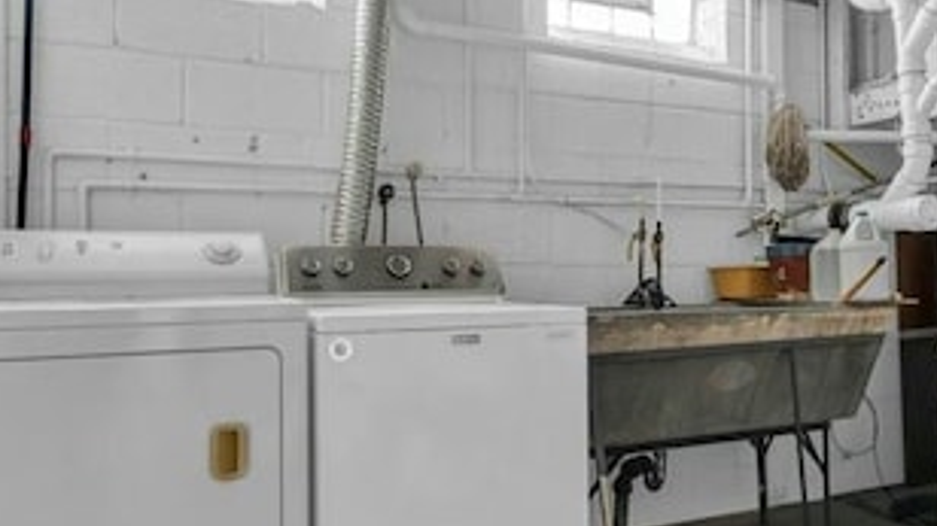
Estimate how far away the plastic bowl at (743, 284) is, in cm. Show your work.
Endpoints: (710, 284), (777, 280)
Real span: about 27.6 cm
Span in the image = sqrt((777 - 710)^2 + (284 - 280)^2) = 67 px
Focal length: about 840 px
Depth = focal length * real span / span in the image = 840 * 27.6 / 67 = 346.0 cm
